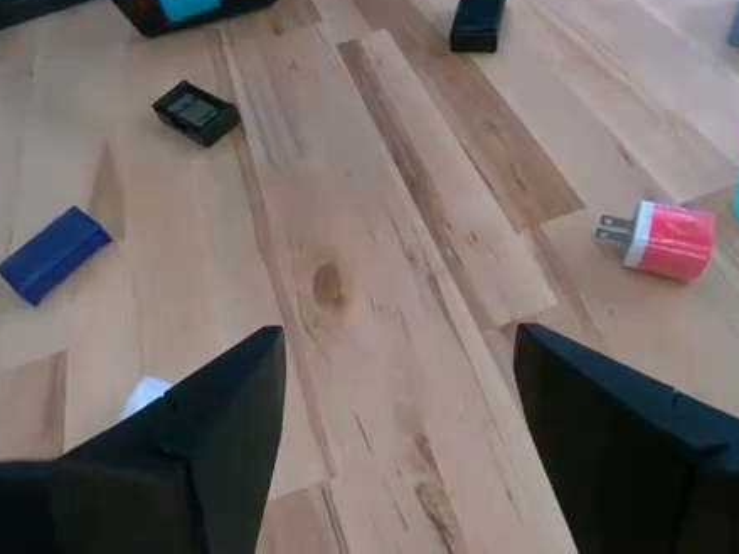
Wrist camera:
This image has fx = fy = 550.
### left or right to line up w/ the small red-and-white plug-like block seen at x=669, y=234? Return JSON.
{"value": "right"}

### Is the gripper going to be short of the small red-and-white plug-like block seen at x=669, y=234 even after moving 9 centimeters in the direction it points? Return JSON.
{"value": true}

